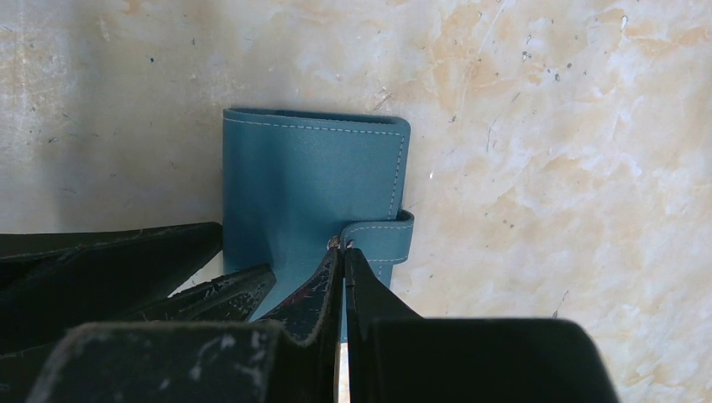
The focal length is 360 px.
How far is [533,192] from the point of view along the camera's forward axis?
18.9 centimetres

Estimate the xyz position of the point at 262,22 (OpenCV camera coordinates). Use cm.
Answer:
(-3.6, -6.9, 13.7)

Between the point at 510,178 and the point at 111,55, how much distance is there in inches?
7.06

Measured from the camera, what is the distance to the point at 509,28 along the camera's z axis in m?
0.16

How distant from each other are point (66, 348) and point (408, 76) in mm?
148

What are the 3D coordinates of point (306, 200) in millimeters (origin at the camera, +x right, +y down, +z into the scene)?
(-20, -1, 147)

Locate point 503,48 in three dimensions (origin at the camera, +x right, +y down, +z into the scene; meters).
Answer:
(0.065, -0.069, 0.160)

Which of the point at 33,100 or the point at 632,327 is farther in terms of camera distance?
the point at 632,327

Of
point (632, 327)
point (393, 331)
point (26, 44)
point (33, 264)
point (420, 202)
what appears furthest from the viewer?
point (632, 327)

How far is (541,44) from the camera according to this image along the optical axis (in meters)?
0.16

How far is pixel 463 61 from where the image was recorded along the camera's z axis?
6.23 inches

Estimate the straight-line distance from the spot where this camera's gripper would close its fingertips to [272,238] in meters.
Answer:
0.03

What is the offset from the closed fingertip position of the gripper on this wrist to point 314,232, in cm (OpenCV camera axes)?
(-1.4, -0.9, 0.3)

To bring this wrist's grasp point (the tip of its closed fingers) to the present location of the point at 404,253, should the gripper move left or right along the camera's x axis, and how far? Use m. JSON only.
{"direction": "right", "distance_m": 0.026}

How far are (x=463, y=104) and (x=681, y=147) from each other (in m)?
0.14

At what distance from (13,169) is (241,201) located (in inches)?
3.32

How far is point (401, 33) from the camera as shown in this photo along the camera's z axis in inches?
5.85

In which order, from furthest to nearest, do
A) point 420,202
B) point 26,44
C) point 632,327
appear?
point 632,327 > point 420,202 > point 26,44

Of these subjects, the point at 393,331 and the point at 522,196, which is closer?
the point at 393,331

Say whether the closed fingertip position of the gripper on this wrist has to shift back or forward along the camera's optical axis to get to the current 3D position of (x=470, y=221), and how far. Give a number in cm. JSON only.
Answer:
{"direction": "forward", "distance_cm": 3.7}

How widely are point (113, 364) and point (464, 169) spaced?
0.542 feet

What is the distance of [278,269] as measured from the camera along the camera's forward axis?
0.15 metres

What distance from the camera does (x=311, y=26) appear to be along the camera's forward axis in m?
0.14

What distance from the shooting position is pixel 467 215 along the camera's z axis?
0.18 meters

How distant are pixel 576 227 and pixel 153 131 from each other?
217mm

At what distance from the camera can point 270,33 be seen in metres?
0.14

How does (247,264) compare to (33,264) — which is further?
(247,264)
